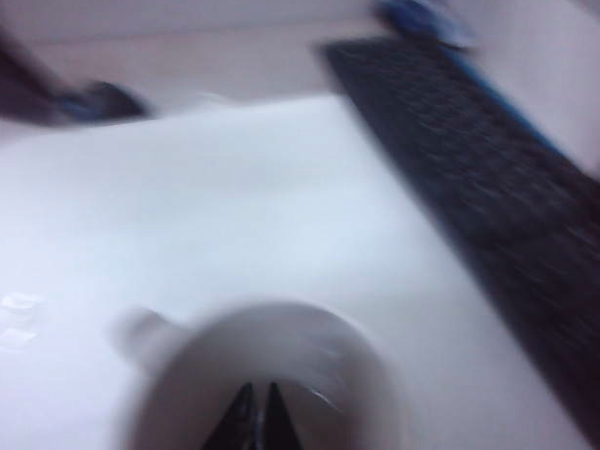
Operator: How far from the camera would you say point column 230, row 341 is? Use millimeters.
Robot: ~141 mm
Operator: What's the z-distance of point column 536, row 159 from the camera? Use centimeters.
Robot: ~35.5 cm
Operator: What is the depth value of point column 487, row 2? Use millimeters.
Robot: ~564 mm
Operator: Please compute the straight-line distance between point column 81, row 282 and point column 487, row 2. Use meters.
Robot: ~0.570 m
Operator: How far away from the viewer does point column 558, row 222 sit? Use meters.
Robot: ~0.311 m
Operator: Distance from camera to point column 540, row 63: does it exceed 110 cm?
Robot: No
